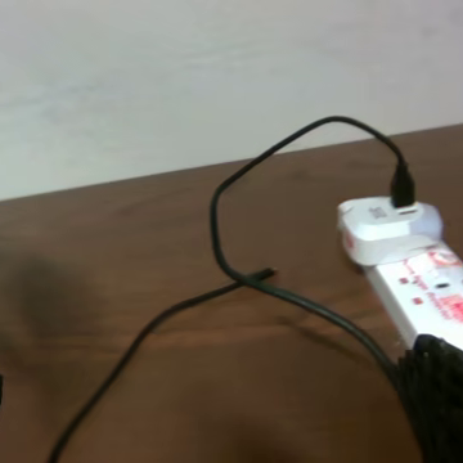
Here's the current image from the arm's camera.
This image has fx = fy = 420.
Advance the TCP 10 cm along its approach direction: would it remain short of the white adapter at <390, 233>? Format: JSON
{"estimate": true}

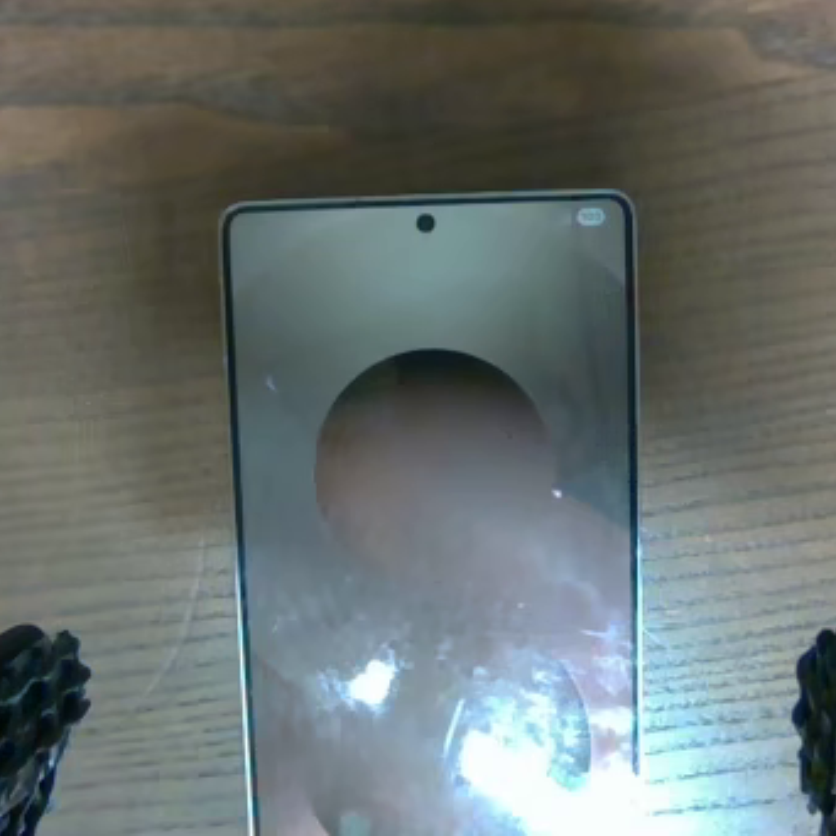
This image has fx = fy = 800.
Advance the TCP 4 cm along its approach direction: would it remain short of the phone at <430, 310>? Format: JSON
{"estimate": true}

